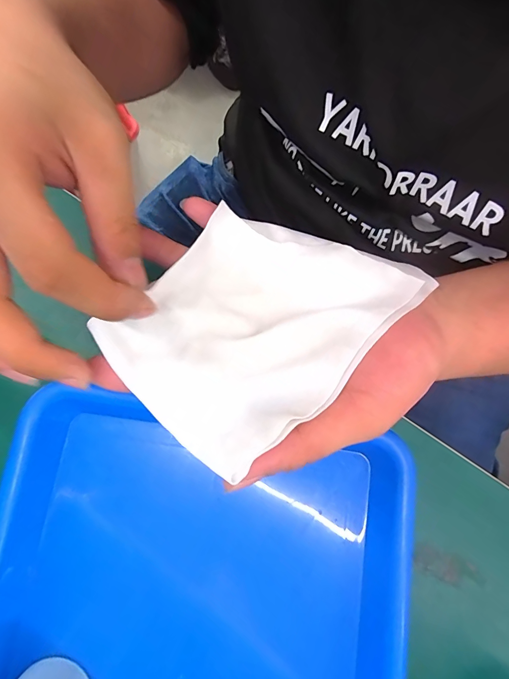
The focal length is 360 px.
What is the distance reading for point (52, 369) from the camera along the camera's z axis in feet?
0.511

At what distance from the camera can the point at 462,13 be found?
15.5 cm

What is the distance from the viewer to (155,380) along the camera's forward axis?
0.580 feet

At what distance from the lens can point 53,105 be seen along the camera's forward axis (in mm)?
140

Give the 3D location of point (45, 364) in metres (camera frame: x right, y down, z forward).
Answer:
(-0.086, 0.010, 0.154)

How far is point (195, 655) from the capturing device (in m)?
0.238

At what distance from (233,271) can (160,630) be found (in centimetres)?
23.1

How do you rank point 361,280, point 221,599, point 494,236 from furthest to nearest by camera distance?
point 221,599 > point 494,236 > point 361,280

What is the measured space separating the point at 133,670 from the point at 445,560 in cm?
21.3

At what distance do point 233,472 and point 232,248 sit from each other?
0.378ft

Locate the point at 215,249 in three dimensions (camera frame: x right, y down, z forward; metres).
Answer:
(-0.021, -0.049, 0.193)

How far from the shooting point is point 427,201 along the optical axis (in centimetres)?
22.9

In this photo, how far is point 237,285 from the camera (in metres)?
0.194

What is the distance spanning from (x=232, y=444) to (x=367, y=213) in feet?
0.655

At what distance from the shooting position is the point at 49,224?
0.131 meters

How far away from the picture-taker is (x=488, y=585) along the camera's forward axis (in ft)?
0.810

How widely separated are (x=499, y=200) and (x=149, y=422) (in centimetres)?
26.5

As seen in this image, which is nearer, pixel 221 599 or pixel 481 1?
pixel 481 1

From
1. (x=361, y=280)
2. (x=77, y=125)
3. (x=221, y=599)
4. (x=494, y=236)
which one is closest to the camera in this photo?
(x=77, y=125)

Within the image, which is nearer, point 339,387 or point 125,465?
point 339,387

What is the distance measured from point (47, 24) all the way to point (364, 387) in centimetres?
21.0

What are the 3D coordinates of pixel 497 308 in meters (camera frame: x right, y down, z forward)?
(0.135, -0.018, 0.198)

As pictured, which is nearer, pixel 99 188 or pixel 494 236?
pixel 99 188
